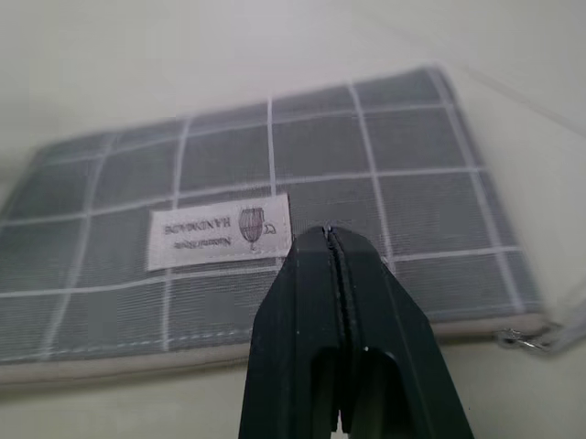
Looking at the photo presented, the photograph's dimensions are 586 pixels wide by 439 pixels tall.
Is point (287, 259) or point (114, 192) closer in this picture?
point (287, 259)

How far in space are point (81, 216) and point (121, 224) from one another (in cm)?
2.2

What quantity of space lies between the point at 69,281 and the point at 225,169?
0.08 m

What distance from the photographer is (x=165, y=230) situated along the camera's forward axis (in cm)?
14.3

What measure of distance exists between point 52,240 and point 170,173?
57 mm

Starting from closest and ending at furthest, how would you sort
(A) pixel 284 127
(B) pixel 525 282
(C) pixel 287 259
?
(C) pixel 287 259 → (B) pixel 525 282 → (A) pixel 284 127

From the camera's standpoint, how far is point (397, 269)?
0.407 feet

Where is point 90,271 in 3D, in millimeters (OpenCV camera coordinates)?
(-78, 20, 140)

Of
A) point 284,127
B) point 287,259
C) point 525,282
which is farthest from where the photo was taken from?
point 284,127

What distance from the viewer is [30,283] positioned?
14.0 cm

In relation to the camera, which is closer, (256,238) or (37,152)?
(256,238)

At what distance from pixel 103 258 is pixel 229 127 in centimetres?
7.9

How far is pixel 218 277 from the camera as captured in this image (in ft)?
0.43

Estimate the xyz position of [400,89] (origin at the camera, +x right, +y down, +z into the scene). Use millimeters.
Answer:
(53, -63, 173)

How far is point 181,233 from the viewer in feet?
0.46

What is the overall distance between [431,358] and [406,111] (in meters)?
0.13

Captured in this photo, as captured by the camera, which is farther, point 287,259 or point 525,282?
point 525,282

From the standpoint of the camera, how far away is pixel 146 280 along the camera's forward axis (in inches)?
5.28

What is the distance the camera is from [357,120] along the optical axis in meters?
0.16

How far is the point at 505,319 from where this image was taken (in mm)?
115

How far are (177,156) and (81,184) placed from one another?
1.85 inches

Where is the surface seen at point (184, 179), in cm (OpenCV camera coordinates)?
(-4.6, -1.7, 15.8)

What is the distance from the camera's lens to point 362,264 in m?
0.07
